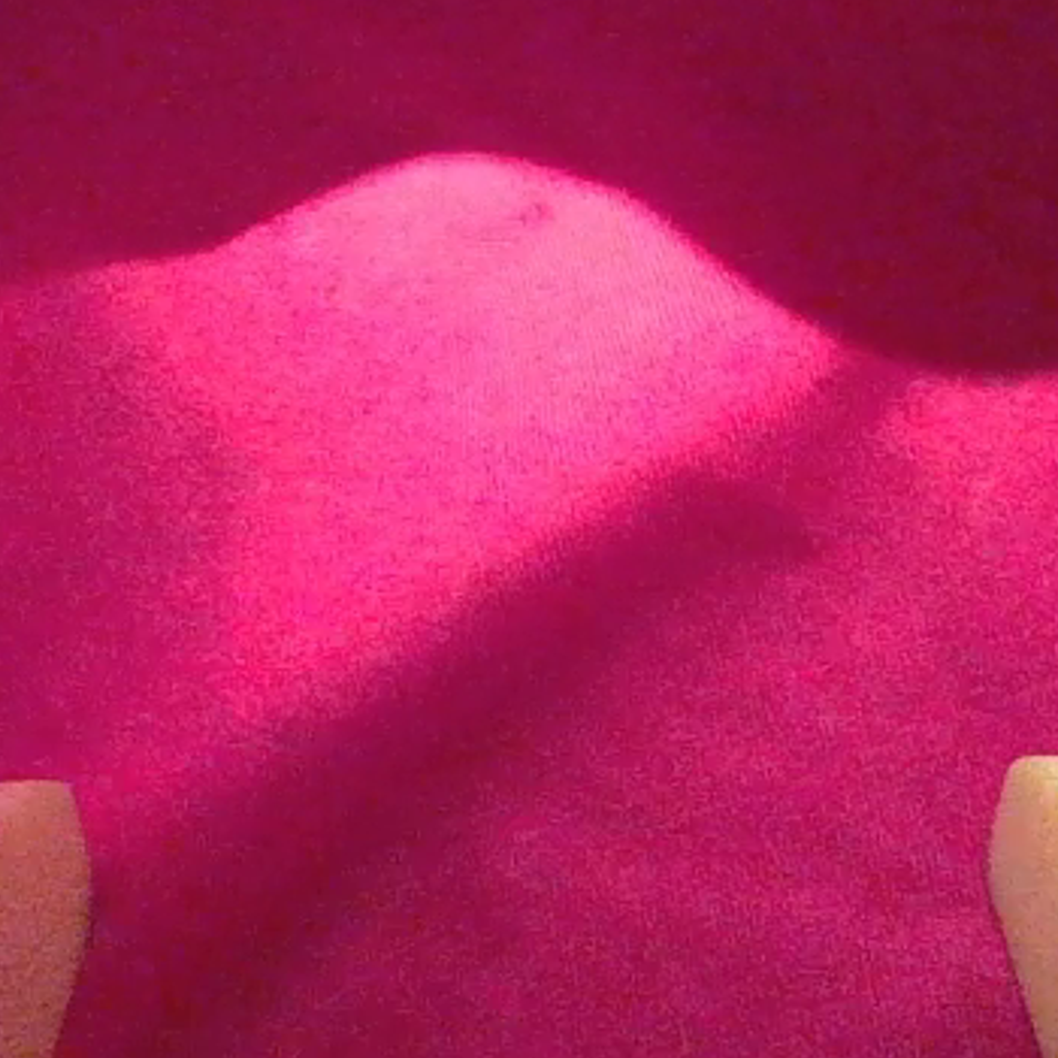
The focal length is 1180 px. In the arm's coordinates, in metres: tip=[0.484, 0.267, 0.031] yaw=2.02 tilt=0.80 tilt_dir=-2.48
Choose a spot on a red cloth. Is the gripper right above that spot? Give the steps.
Red cloth: at (533, 651)
Spot straight below the gripper: (578, 823)
Error right in the image ≈ -0.003 m
Error up in the image ≈ 0.016 m
Image right, in the arm's axes = (cos(yaw), sin(yaw)) = (cos(2.02), sin(2.02)) = (-0.434, 0.901)
Image up, in the arm's axes = (-sin(yaw), cos(yaw)) = (-0.901, -0.434)
Move = error right × image right + error up × image up = -0.003 × (-0.434, 0.901) + 0.016 × (-0.901, -0.434) = (-0.013, -0.010) m
New position = tip + move = (0.484, 0.267) + (-0.013, -0.010) = (0.471, 0.257) m
Length of the move = √((-0.013)² + (-0.010)²) = 0.016 m
Lined up (within 0.02 m)? 0.016 < 0.02, so yes
